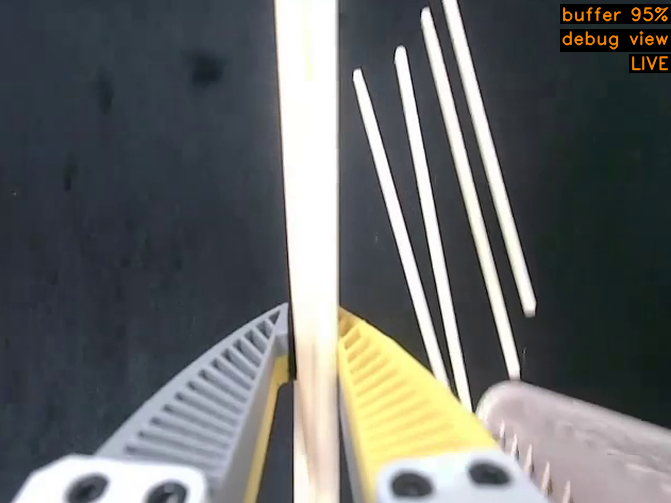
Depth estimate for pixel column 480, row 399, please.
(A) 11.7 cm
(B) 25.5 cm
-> B
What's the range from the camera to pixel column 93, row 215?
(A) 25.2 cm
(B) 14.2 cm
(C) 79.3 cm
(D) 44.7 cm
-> A
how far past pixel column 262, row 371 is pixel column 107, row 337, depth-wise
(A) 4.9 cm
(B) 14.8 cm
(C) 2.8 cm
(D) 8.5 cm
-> B
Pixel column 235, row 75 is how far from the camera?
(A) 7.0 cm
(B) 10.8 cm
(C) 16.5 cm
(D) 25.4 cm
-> D
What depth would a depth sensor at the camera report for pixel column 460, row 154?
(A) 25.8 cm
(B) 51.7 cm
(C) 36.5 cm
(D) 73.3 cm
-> A
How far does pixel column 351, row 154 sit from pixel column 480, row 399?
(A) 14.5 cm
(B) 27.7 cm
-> A
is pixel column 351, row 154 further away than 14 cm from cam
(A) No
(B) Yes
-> B
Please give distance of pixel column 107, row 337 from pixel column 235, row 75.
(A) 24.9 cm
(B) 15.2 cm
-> B
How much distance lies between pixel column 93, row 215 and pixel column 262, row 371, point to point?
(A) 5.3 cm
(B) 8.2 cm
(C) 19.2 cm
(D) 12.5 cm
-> C
